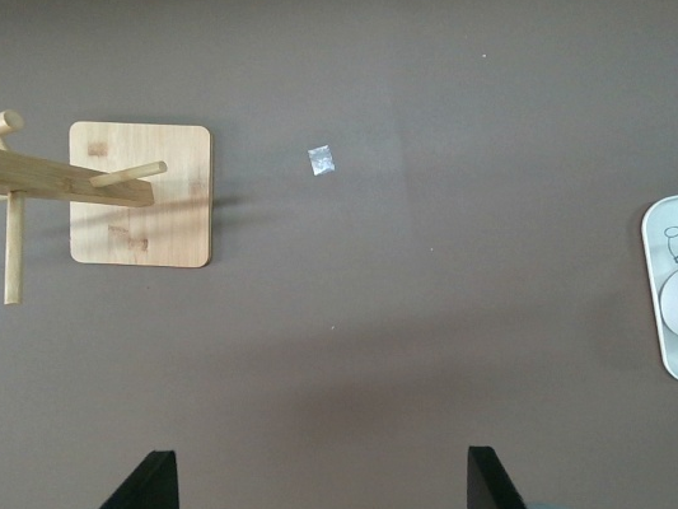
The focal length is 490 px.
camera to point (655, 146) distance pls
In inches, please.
21.5 inches

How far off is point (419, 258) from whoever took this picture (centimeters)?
56.7 centimeters

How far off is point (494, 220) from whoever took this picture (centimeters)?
56.0 centimeters

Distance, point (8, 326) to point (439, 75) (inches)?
23.1 inches

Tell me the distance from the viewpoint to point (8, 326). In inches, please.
23.6 inches

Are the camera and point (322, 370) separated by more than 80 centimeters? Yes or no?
No

